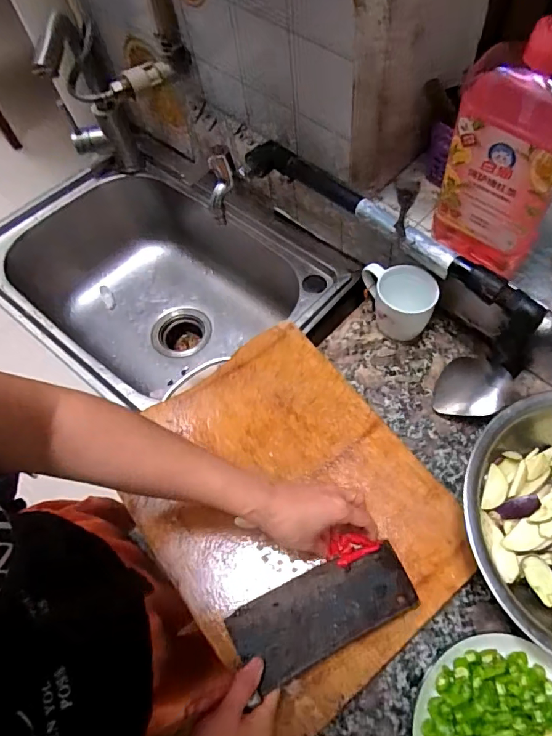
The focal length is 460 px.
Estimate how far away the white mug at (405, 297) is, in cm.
64.3
